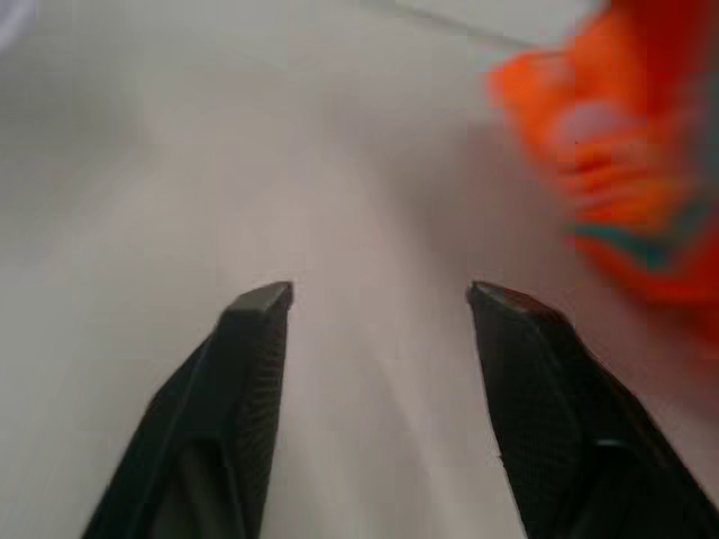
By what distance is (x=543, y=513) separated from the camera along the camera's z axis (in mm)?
65

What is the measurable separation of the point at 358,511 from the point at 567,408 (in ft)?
0.286

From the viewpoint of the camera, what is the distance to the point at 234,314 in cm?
7.4

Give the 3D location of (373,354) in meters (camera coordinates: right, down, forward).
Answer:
(0.007, 0.029, 0.153)

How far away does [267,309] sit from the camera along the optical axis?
77 millimetres

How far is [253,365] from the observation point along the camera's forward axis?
6.5 centimetres

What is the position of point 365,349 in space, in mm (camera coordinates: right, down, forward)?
(4, 28, 154)

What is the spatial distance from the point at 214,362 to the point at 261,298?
0.77 inches

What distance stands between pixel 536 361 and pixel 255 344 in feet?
0.140

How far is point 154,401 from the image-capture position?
64mm

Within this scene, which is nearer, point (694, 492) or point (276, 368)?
point (694, 492)

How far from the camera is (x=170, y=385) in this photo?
0.065 m

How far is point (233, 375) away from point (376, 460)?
3.37 inches

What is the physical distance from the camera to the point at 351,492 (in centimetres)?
12.8

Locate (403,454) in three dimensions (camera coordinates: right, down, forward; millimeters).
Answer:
(15, 56, 133)

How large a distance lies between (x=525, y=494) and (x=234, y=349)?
0.170ft

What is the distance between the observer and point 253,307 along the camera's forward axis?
7.7cm

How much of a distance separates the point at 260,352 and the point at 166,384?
0.014 metres

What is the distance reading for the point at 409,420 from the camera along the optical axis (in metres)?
0.139
